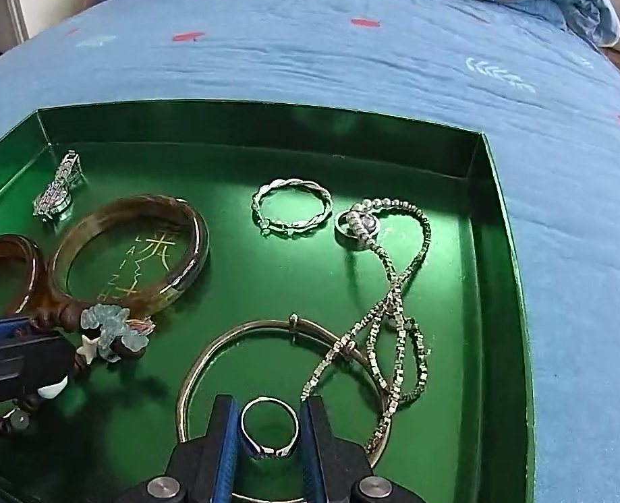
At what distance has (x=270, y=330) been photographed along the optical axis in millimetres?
153

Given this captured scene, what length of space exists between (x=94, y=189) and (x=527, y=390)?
23.3 centimetres

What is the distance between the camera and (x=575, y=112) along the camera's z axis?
0.365 meters

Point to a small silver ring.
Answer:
[270, 433]

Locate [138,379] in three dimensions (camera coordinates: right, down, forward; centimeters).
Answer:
(-6.2, 4.6, 13.6)

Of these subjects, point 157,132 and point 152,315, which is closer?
point 152,315

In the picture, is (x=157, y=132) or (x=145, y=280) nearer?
(x=145, y=280)

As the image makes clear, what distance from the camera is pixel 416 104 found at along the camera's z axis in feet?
1.058

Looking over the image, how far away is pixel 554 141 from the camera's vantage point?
0.300 meters

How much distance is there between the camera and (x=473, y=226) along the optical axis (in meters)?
0.196

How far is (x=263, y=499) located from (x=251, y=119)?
194 millimetres

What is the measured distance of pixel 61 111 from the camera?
0.243 m

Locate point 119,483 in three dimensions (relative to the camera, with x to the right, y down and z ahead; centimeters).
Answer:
(-6.1, 7.4, 10.8)

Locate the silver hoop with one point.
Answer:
(206,372)

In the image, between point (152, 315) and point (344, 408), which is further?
point (152, 315)

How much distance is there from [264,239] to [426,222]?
78 millimetres

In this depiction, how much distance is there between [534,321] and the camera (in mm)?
162

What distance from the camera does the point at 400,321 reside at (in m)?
0.150

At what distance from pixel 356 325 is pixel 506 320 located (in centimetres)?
5.4
